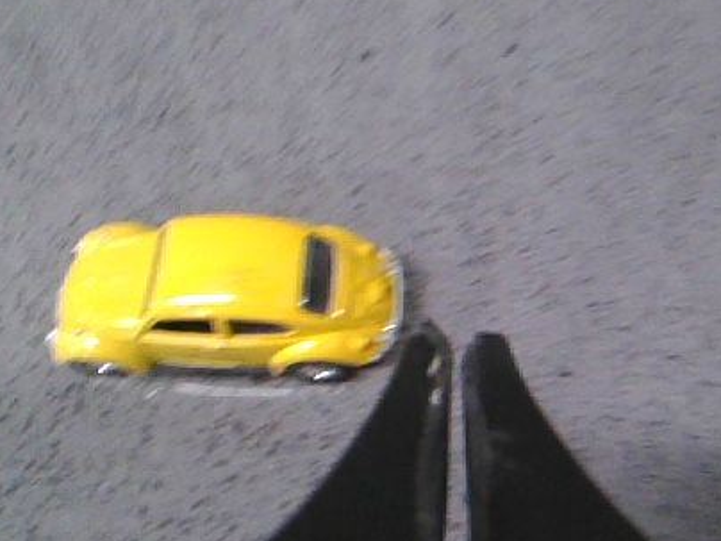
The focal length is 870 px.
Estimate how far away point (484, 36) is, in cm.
36.4
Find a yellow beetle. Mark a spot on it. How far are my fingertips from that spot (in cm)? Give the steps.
Where the fingertips would meet: at (454, 395), depth ≈ 11.7 cm
Yellow beetle: at (218, 288), depth ≈ 25.8 cm
Forward = object depth − fingertip depth = 25.8 − 11.7 = 14.1 cm
Right of the fingertips ≈ -6.9 cm
Down from the fingertips ≈ 0.7 cm
Total distance = √(forward² + right² + down²) = √(14.1² + (-6.9)² + 0.7²) = 15.7 cm
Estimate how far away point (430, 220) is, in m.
0.314
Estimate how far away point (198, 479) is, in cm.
26.4
